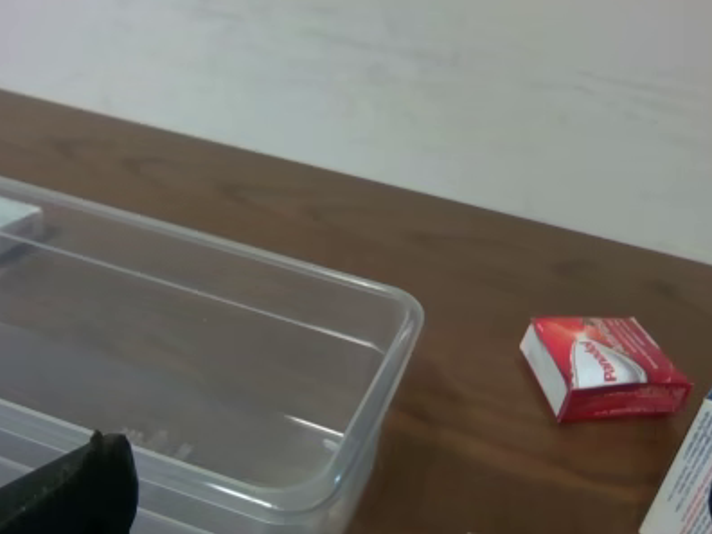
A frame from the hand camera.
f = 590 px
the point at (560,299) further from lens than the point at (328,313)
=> yes
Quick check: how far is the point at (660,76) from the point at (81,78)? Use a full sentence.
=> The vector from the point at (660,76) to the point at (81,78) has a length of 62.4 centimeters.
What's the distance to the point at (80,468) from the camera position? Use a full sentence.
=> The camera is separated from the point at (80,468) by 8.5 centimeters.
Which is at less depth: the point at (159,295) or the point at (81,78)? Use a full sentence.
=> For the point at (159,295) versus the point at (81,78), closer to the camera is the point at (159,295).
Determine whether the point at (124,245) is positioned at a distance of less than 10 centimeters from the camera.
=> no
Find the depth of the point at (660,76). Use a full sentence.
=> The depth of the point at (660,76) is 48.9 centimeters.
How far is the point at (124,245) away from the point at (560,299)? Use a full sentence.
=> Measured in 3D, the distance from the point at (124,245) to the point at (560,299) is 32.8 centimeters.
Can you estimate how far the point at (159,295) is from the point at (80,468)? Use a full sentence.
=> The 3D distance between the point at (80,468) and the point at (159,295) comes to 24.8 centimeters.
